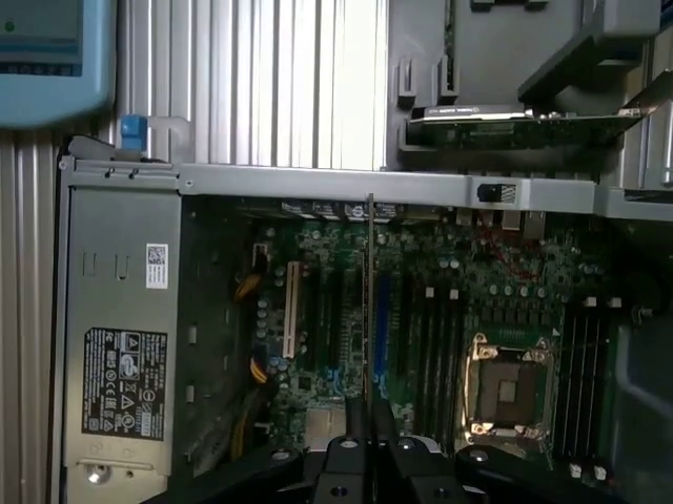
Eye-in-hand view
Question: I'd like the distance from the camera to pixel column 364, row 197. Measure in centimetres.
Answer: About 22.3 cm.

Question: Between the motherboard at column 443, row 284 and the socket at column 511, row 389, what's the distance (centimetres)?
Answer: I'd say 11.3 cm.

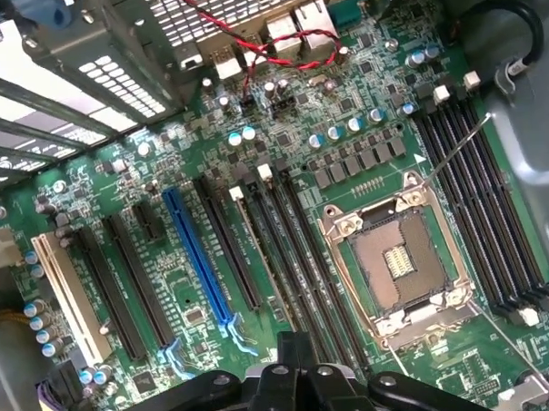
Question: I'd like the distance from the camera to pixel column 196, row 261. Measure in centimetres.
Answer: About 21.8 cm.

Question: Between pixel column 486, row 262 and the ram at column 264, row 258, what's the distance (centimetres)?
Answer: I'd say 14.6 cm.

